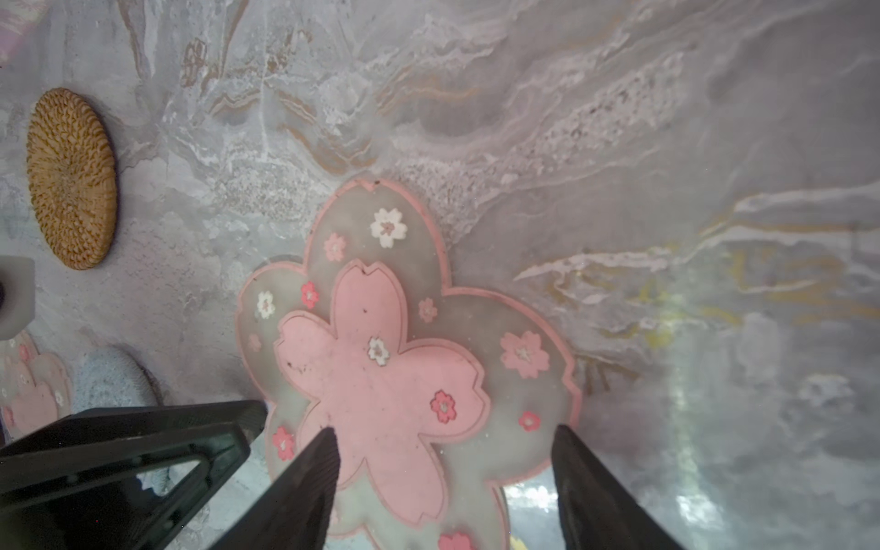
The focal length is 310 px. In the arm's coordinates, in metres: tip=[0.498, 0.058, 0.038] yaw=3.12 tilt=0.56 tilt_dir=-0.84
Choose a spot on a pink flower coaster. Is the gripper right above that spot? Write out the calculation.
Pink flower coaster: pixel (392, 356)
Going straight down, the gripper lands at: (460, 413)
Offset right in the image ~ -0.027 m
Offset up in the image ~ 0.016 m
Image right, in the arm's axes = (cos(yaw), sin(yaw)) = (cos(3.12), sin(3.12)) = (-1.000, 0.022)
Image up, in the arm's axes = (-sin(yaw), cos(yaw)) = (-0.022, -1.000)
Move = offset right * image right + offset up * image up = -0.027 * (-1.000, 0.022) + 0.016 * (-0.022, -1.000) = (0.027, -0.017) m
Goal = tip + move = (0.498, 0.058) + (0.027, -0.017) = (0.525, 0.041) m
Distance to move = sqrt(0.027**2 + (-0.017)**2) = 0.032 m
Lined up (within 0.02 m)? 0.032 >= 0.02, so no
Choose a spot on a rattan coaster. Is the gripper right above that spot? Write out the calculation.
Rattan coaster: pixel (87, 191)
Going straight down, the gripper lands at: (460, 413)
Offset right in the image ~ -0.238 m
Offset up in the image ~ 0.088 m
Image right, in the arm's axes = (cos(yaw), sin(yaw)) = (cos(3.12), sin(3.12)) = (-1.000, 0.022)
Image up, in the arm's axes = (-sin(yaw), cos(yaw)) = (-0.022, -1.000)
Move = offset right * image right + offset up * image up = -0.238 * (-1.000, 0.022) + 0.088 * (-0.022, -1.000) = (0.236, -0.093) m
Goal = tip + move = (0.498, 0.058) + (0.236, -0.093) = (0.734, -0.035) m
Distance to move = sqrt(0.236**2 + (-0.093)**2) = 0.254 m
Lined up (within 0.02 m)? 0.254 >= 0.02, so no
